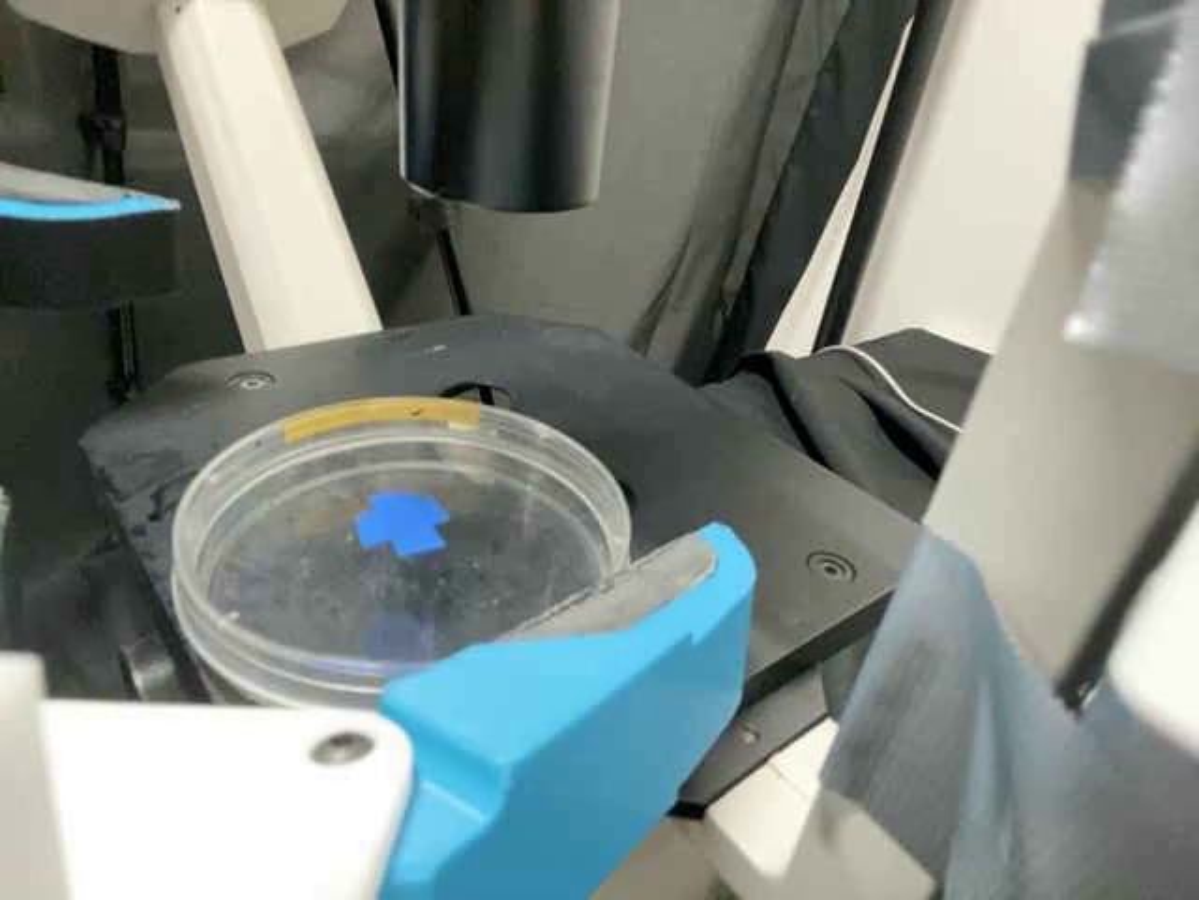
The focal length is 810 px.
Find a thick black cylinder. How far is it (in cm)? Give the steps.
Position in the image: (506, 79)
Endpoints: (401, 105), (607, 105)
Span in the image = 607 - 401 = 206 px
Physical span ≈ 4.4 cm
Depth = focal length * physical span / span in the image = 810 * 4.4 / 206 = 17.3 cm
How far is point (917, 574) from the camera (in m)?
0.110
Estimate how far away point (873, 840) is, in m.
0.128
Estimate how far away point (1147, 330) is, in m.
0.062
